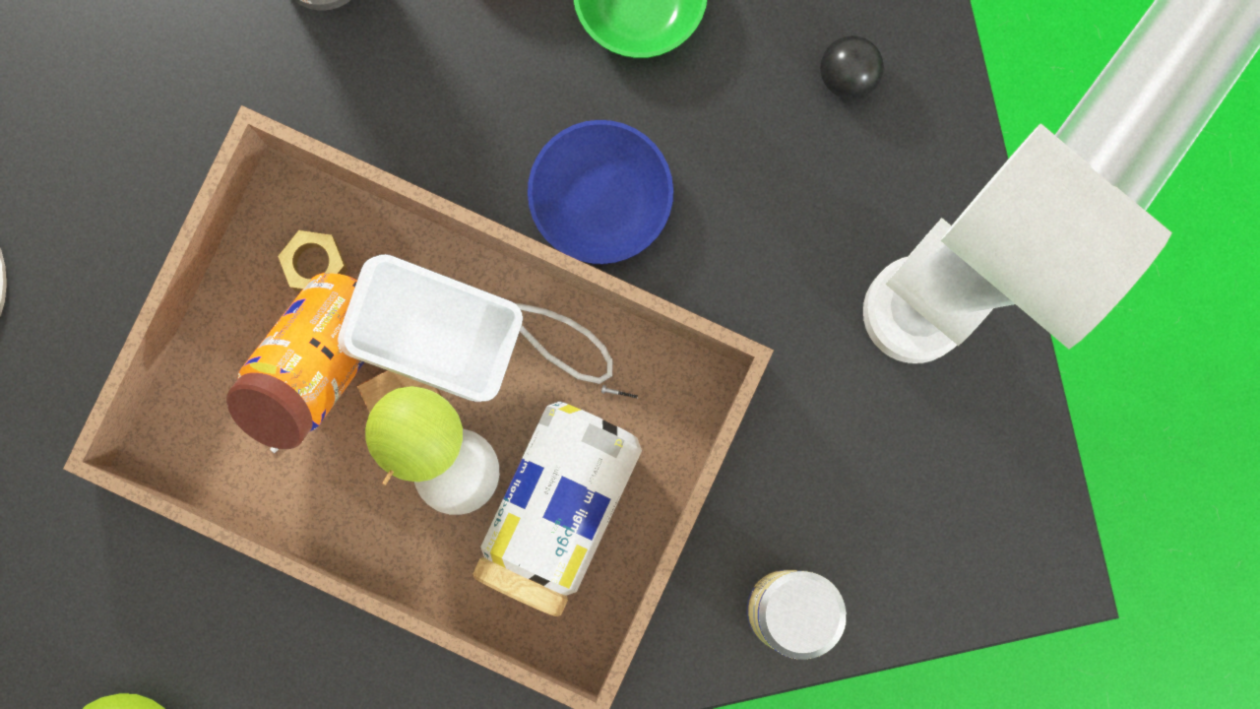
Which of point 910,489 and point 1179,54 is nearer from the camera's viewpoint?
point 1179,54

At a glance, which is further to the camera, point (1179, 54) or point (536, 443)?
point (536, 443)

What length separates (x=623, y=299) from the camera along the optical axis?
1331 millimetres

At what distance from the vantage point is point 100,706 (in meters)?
1.306

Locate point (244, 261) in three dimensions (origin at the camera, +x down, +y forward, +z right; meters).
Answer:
(-0.063, 1.389, -0.262)

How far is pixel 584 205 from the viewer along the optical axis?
139.2 cm

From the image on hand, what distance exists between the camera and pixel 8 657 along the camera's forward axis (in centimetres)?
136.5

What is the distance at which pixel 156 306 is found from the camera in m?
1.313

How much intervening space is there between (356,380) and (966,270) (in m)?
0.627

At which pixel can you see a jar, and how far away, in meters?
(557, 507), 1.304 meters

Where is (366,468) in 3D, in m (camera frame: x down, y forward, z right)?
(0.077, 1.375, -0.177)

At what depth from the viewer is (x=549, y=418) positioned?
1324 millimetres

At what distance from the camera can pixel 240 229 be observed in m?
1.391

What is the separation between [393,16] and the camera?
1409 millimetres

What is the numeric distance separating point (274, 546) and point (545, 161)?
314mm

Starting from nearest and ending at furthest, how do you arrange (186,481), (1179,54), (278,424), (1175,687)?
(1179,54)
(278,424)
(186,481)
(1175,687)

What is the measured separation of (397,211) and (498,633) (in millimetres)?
294

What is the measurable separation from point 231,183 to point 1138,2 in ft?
3.944
